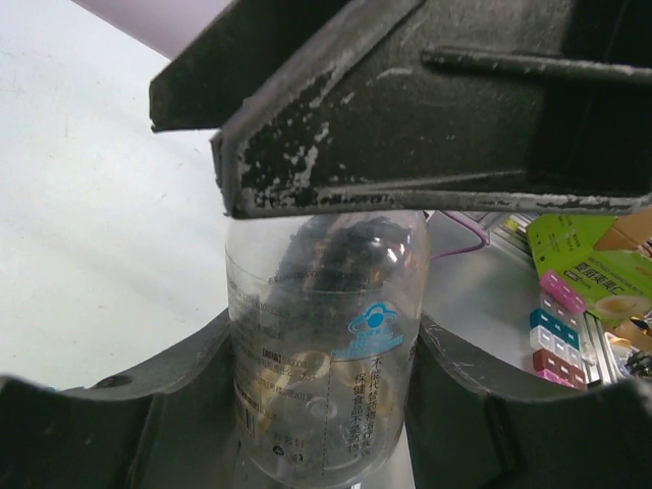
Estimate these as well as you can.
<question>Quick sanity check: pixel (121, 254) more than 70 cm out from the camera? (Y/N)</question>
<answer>N</answer>
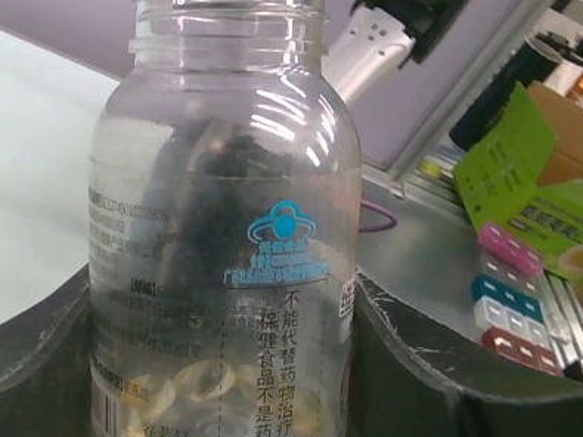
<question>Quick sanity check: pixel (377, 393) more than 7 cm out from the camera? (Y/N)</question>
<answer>Y</answer>
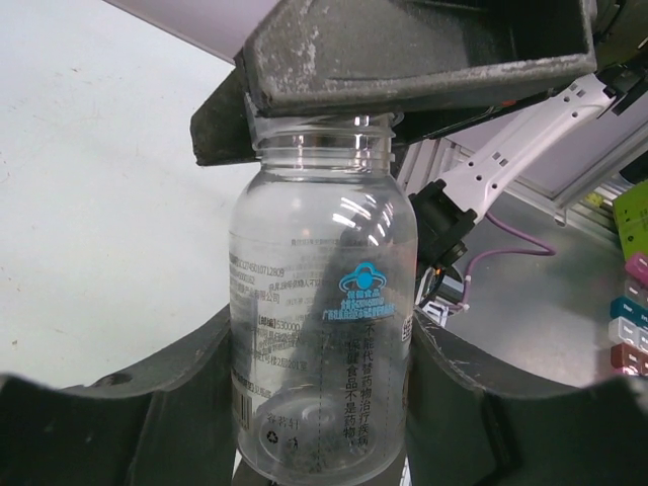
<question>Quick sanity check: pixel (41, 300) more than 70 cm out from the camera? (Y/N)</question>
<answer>N</answer>
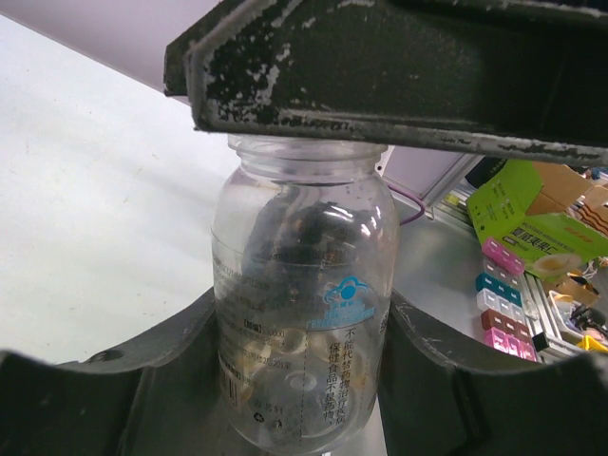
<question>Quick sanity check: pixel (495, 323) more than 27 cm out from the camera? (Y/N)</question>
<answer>Y</answer>
